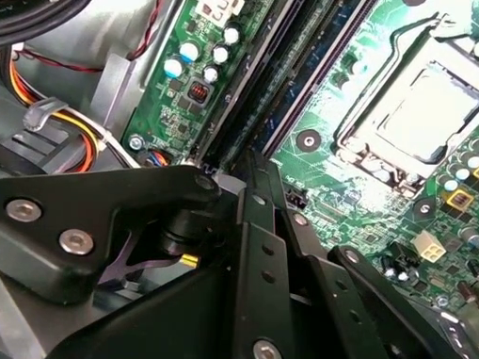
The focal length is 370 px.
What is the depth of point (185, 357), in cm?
6.4
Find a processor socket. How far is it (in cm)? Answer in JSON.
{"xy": [432, 93], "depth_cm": 16.4}
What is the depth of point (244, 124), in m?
0.176
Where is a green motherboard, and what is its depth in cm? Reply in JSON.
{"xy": [353, 208], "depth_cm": 20.1}
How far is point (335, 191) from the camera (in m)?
0.196
